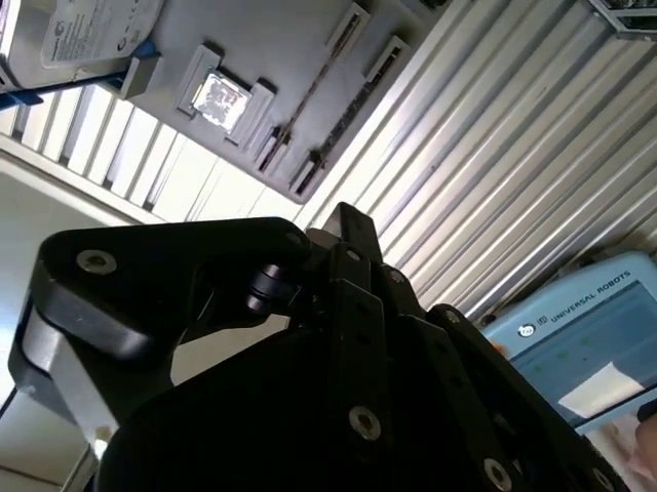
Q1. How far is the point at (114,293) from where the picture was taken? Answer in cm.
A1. 7.0

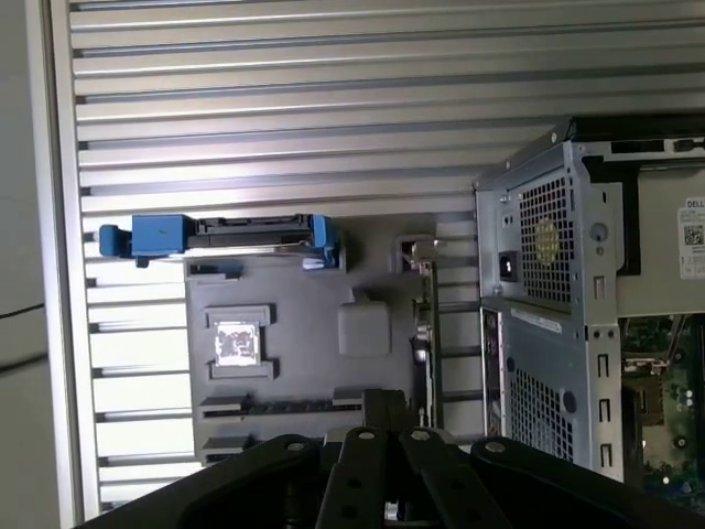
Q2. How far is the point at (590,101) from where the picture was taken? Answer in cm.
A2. 37.5

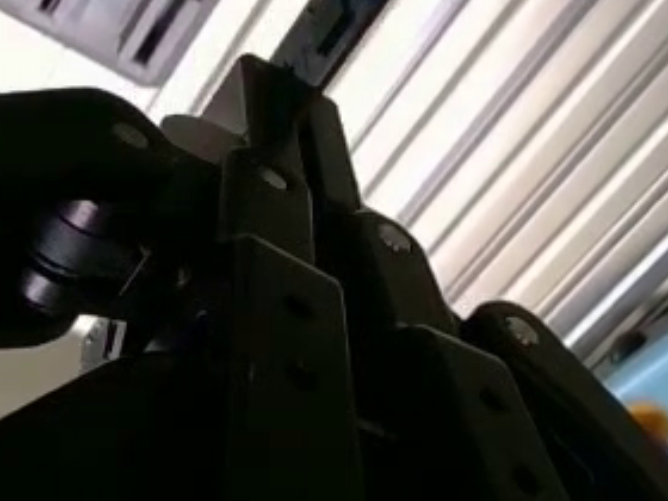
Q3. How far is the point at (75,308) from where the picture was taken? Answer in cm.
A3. 10.4

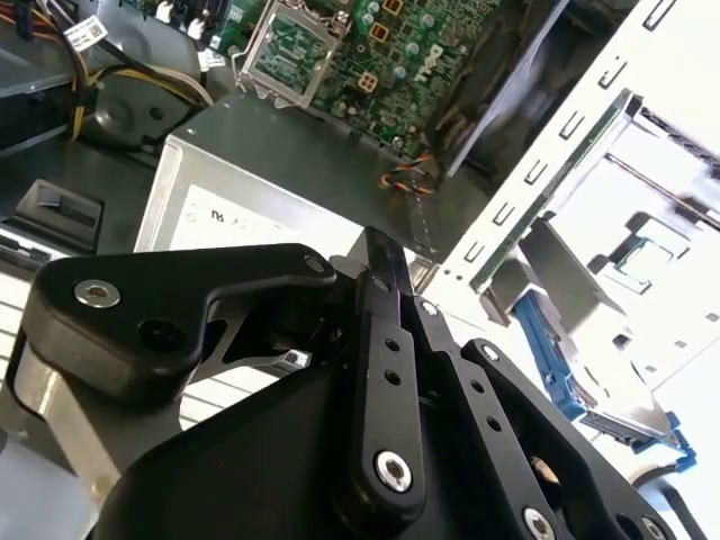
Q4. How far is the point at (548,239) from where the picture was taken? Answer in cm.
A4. 34.6

